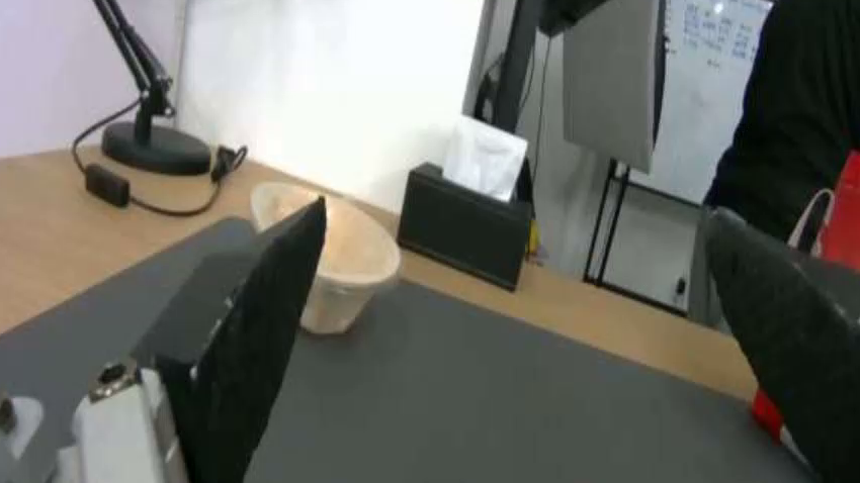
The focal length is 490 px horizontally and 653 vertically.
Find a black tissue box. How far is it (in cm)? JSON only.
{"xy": [475, 231], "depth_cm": 75.0}
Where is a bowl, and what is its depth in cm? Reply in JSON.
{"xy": [333, 307], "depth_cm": 44.9}
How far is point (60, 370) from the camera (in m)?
0.328
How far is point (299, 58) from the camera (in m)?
0.893
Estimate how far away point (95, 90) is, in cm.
90.2
